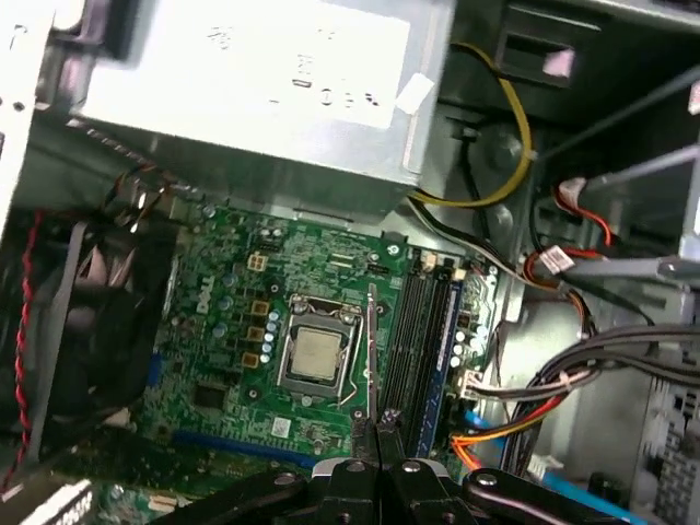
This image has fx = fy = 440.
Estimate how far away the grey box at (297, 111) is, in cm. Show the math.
Physical span ≈ 13.7 cm
Opposite edges: (71, 111), (432, 111)
Apparent span = 432 − 71 = 361 px
Depth = focal length × physical span ÷ apparent span = 440 × 13.7 ÷ 361 = 16.7 cm
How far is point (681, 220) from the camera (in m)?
0.271
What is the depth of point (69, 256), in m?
0.158
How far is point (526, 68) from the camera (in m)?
0.174
